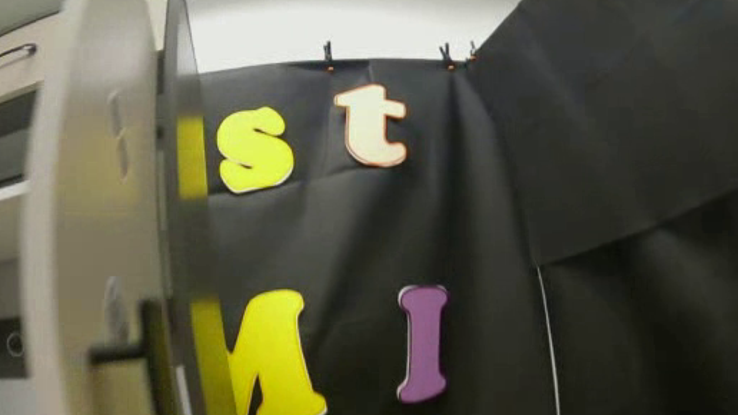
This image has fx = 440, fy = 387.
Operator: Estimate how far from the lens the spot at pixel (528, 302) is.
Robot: ~102.1 centimeters
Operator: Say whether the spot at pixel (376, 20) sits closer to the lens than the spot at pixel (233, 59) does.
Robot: no
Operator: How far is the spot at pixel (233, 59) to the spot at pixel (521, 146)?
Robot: ~80.7 centimeters
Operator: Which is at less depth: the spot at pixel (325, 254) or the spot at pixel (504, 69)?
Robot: the spot at pixel (325, 254)
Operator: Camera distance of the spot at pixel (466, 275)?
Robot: ~102.3 centimeters
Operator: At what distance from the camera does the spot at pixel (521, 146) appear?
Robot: ~107.9 centimeters
